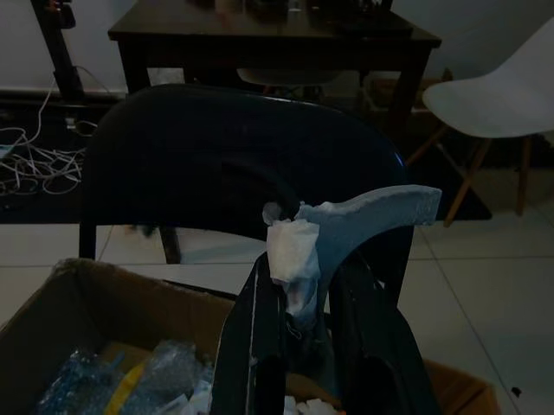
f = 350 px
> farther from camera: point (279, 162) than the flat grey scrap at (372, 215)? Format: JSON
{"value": true}
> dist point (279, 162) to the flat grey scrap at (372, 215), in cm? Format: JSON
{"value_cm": 34.0}
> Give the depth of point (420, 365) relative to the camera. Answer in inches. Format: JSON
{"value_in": 2.6}
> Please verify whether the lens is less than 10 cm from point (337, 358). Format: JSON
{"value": true}
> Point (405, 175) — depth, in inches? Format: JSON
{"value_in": 15.9}
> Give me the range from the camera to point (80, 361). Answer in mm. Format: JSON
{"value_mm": 446}
